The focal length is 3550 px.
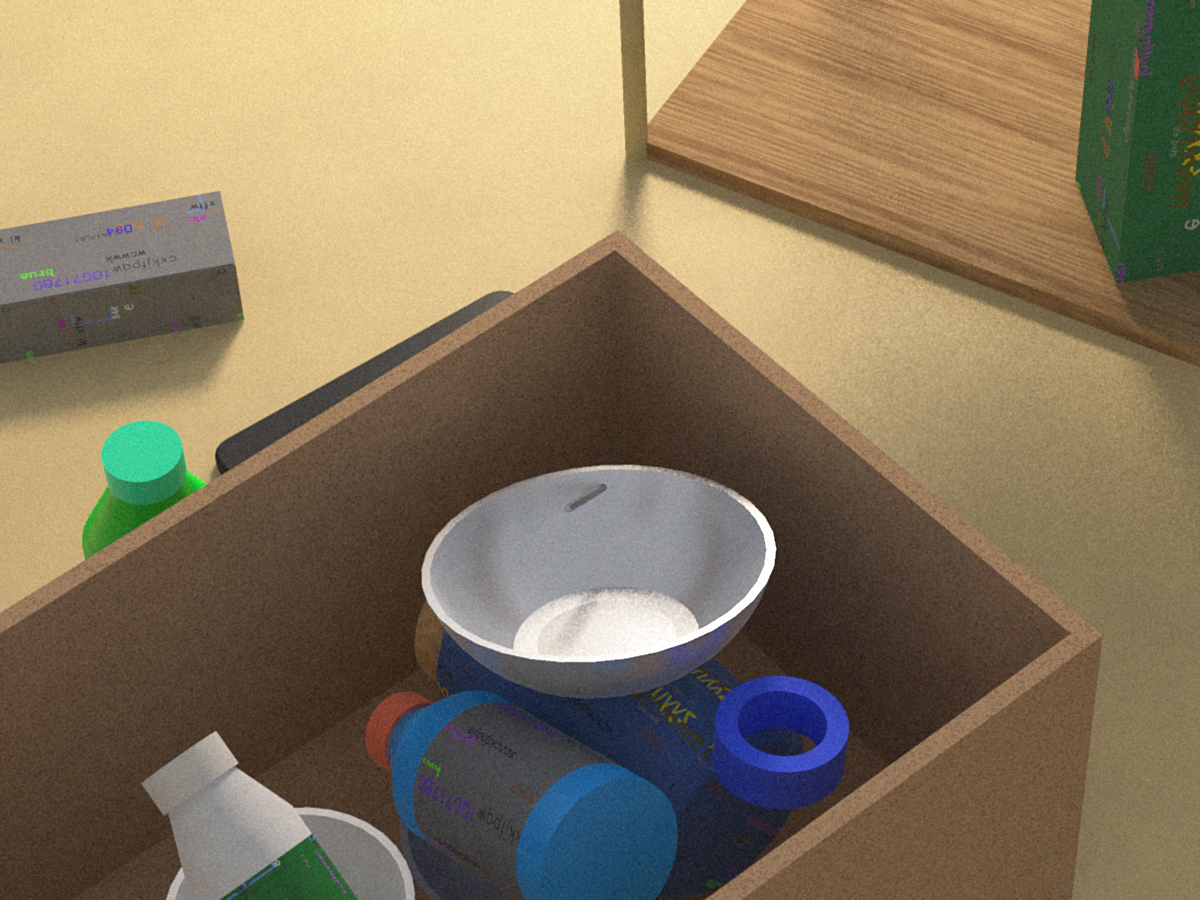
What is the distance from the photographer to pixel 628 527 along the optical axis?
1328 millimetres

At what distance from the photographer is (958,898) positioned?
50.08 inches

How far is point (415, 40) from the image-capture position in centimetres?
167.9

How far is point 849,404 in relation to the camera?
59.85 inches

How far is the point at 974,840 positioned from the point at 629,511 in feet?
0.60

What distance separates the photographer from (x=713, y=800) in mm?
1281

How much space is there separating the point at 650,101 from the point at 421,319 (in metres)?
0.17

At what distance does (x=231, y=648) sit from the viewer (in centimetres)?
133.6

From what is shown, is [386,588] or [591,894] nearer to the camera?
[591,894]

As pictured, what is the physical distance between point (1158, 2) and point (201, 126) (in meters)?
0.47

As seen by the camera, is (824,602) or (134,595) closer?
(134,595)

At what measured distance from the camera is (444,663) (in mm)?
1341

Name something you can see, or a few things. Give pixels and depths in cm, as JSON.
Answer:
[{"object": "bottle", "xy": [522, 799], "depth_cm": 122.7}]

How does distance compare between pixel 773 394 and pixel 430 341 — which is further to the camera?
pixel 430 341

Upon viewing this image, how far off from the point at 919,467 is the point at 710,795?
265 mm

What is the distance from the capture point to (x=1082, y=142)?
5.131ft

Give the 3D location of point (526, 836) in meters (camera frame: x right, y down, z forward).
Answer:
(-0.025, 0.133, 1.219)

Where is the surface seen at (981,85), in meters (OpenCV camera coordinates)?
(0.175, -0.167, 1.631)
